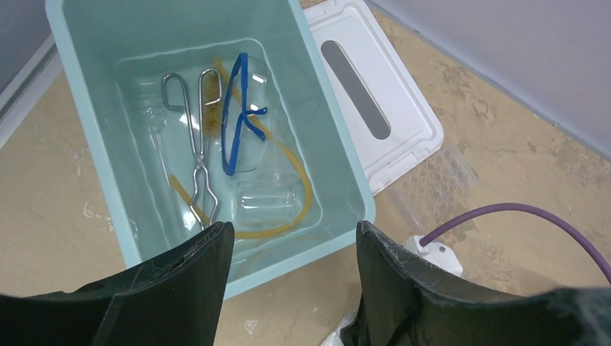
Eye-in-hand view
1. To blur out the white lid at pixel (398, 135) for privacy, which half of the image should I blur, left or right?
right
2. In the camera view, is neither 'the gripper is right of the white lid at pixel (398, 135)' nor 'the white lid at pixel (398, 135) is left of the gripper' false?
no
